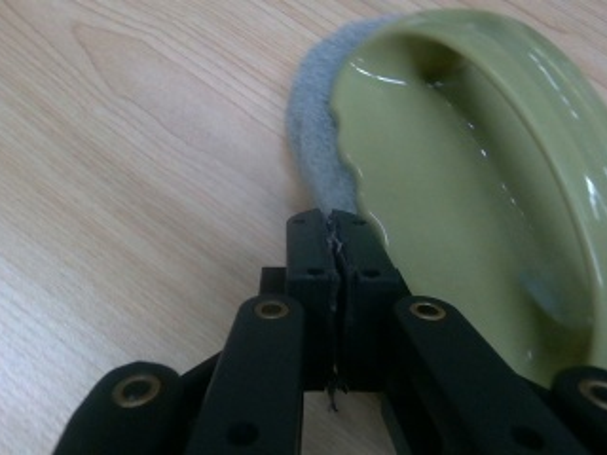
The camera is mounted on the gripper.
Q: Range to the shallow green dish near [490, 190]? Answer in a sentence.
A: The camera is separated from the shallow green dish near [490, 190] by 12.9 centimetres.
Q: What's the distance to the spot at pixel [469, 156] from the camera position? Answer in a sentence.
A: Looking through the camera, the spot at pixel [469, 156] is about 13.4 centimetres away.
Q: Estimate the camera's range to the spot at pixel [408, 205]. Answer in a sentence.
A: The spot at pixel [408, 205] appears at a camera distance of 12.1 centimetres.
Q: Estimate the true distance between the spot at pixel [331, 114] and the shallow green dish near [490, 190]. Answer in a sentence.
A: The shallow green dish near [490, 190] lies at a distance from the spot at pixel [331, 114] of about 5.4 centimetres.
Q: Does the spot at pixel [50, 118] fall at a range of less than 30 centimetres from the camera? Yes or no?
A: Yes
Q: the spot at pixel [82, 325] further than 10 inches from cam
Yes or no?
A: No
